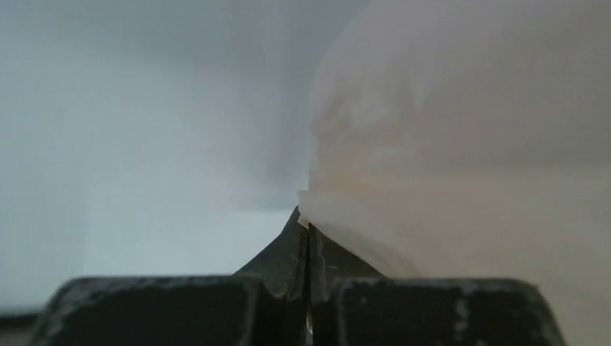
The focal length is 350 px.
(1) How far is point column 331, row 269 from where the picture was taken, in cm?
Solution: 8.1 cm.
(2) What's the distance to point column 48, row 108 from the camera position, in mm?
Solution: 200 mm.
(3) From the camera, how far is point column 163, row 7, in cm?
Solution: 20.6 cm.
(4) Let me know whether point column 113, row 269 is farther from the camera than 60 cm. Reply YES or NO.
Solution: NO.
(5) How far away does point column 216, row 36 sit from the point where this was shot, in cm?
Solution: 22.3 cm.
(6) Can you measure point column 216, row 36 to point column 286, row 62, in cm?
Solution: 5.0 cm.
